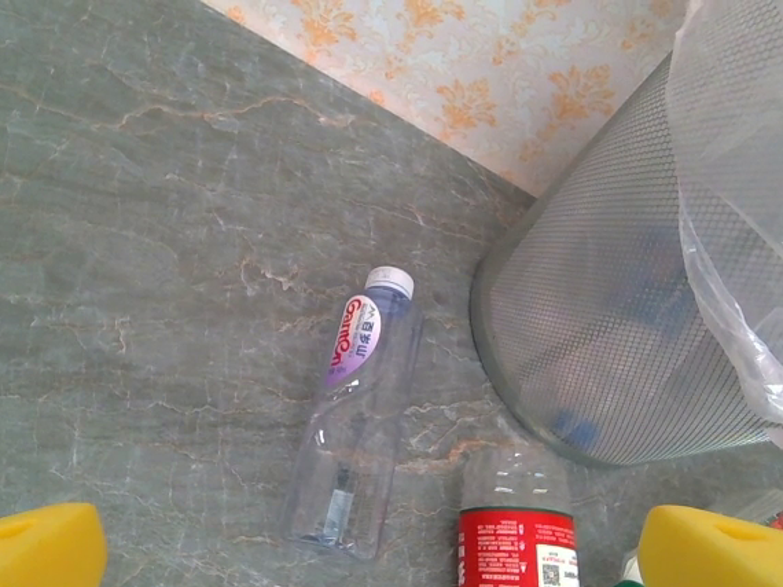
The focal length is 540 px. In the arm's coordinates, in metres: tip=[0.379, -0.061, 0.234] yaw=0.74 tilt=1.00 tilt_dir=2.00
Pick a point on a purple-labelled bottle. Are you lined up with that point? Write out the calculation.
Purple-labelled bottle: pixel (357, 411)
Going straight down, the gripper lands at: (191, 583)
Gap right in the picture: about 0.087 m
Gap up in the picture: about 0.100 m
Picture right, in the arm's axes = (cos(yaw), sin(yaw)) = (cos(0.74), sin(0.74)) = (0.738, 0.674)
Picture up, in the arm's axes = (-sin(yaw), cos(yaw)) = (-0.674, 0.738)
Move = gap right * picture right + gap up * picture up = 0.087 * (0.738, 0.674) + 0.100 * (-0.674, 0.738) = (-0.003, 0.132) m
Target = tip + move = (0.379, -0.061) + (-0.003, 0.132) = (0.376, 0.071) m
Distance to move = sqrt((-0.003)^2 + 0.132^2) = 0.132 m
Lined up (within 0.02 m)? 0.132 >= 0.02, so no
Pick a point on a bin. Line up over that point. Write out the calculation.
Bin: pixel (618, 316)
Going straight down, the gripper lands at: (191, 583)
Gap right in the picture: about 0.194 m
Gap up in the picture: about 0.132 m
Picture right, in the arm's axes = (cos(yaw), sin(yaw)) = (cos(0.74), sin(0.74)) = (0.738, 0.674)
Picture up, in the arm's axes = (-sin(yaw), cos(yaw)) = (-0.674, 0.738)
Move = gap right * picture right + gap up * picture up = 0.194 * (0.738, 0.674) + 0.132 * (-0.674, 0.738) = (0.054, 0.228) m
Target = tip + move = (0.379, -0.061) + (0.054, 0.228) = (0.433, 0.167) m
Distance to move = sqrt(0.054^2 + 0.228^2) = 0.234 m
Lined up to begin with (within 0.02 m)? 0.234 >= 0.02, so no
